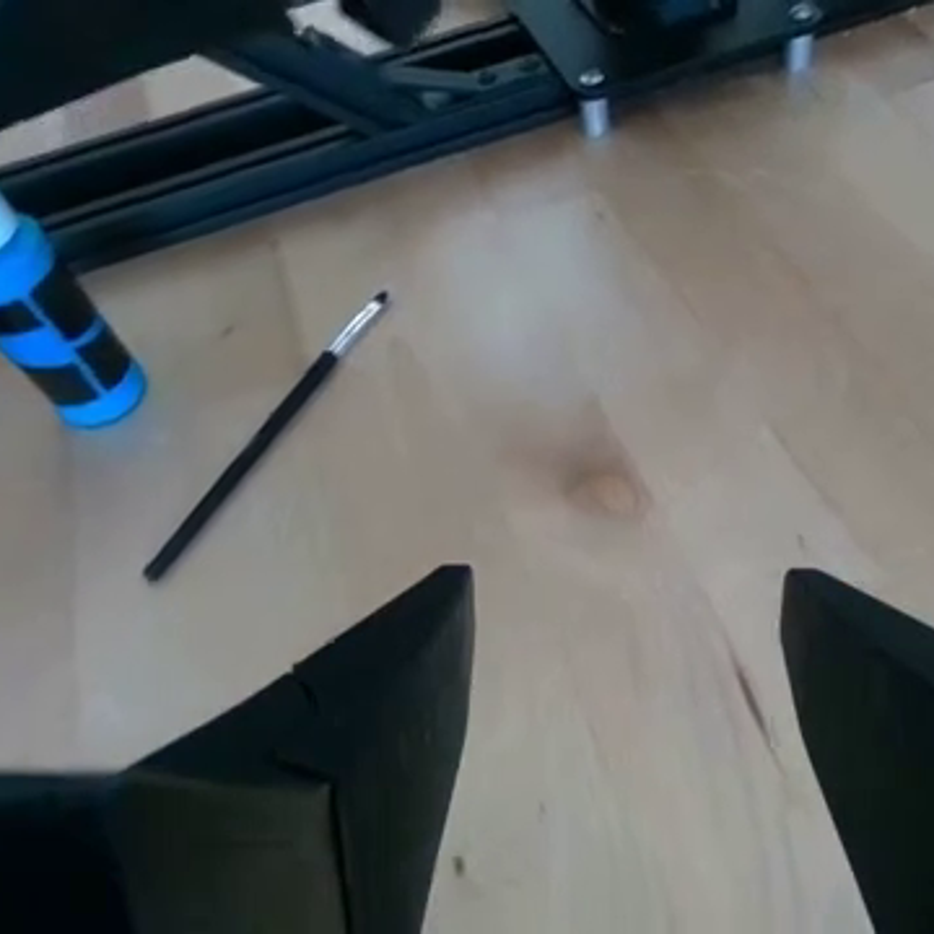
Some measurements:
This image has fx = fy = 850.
Relative to the hand, does the brush seen at x=265, y=434 fall on the left or right? Answer: Left.
Along the approach axis only, how far from the fingertips to the blue bottle seen at x=19, y=294? Answer: 17.4 cm.
Should the TCP slide left or right to align with the blue bottle seen at x=19, y=294? Answer: Left.
Determine the axial distance between the fingertips and the brush seen at x=265, y=434. Answer: 19.0 cm.
